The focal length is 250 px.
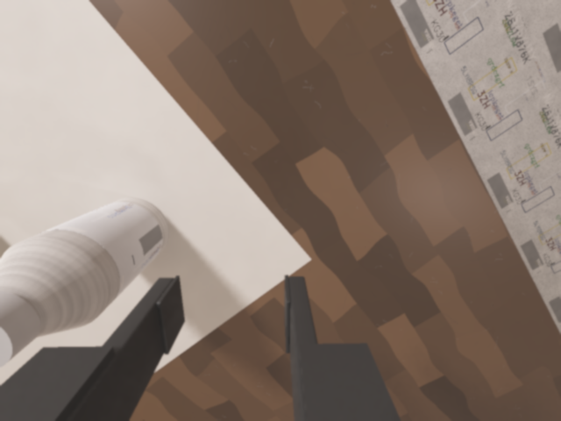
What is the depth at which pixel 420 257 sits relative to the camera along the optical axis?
238 millimetres

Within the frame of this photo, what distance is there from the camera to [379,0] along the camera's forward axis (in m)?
0.179

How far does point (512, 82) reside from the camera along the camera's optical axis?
0.964 meters

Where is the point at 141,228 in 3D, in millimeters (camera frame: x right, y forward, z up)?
(-101, 185, -13)

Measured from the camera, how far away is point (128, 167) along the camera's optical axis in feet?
0.683

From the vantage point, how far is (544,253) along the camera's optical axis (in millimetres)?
1180

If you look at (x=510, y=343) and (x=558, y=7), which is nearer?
(x=510, y=343)

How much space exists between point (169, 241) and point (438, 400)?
347mm

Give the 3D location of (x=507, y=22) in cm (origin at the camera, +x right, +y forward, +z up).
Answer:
(81.0, 90.7, 67.2)

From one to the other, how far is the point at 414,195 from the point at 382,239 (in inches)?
1.85

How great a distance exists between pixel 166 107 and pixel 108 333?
0.228 metres

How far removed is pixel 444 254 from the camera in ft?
0.782

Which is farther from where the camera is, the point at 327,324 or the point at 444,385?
the point at 444,385

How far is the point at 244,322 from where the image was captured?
0.837 feet

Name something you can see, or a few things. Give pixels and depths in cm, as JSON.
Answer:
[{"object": "bottle", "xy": [75, 270], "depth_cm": 12.9}]

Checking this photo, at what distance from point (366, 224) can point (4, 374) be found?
1.321 feet

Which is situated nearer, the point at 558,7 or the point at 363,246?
the point at 363,246

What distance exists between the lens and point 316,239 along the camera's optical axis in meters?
0.231
